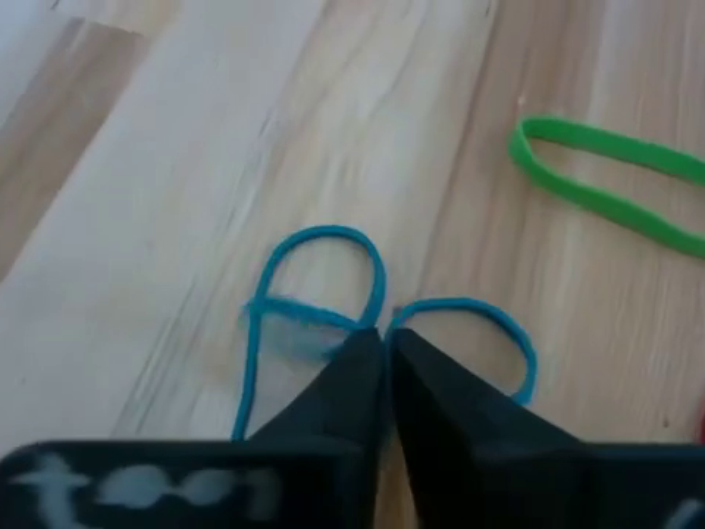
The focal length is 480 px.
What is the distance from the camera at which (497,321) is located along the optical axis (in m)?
0.105

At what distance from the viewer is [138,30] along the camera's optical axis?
0.130 m

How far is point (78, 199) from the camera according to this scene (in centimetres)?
11.2

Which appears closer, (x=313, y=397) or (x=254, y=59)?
(x=313, y=397)

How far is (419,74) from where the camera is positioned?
0.420 ft

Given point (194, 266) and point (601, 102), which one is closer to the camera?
point (194, 266)

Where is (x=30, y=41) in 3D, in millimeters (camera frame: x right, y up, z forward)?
(-88, 60, 127)

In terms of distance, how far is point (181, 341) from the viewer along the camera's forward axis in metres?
0.101

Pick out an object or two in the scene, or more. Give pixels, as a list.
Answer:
- blue rubber band [313, 318]

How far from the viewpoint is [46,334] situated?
0.330ft

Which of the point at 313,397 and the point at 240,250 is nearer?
the point at 313,397

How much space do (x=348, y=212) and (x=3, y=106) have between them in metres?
0.093

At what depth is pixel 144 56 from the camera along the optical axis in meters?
0.127

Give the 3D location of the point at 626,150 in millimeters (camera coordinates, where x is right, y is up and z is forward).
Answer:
(69, 29, 120)

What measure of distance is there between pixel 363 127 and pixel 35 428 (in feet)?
0.326

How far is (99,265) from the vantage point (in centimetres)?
10.6

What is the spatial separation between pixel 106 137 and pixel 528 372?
115 millimetres

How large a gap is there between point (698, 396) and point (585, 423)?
26mm
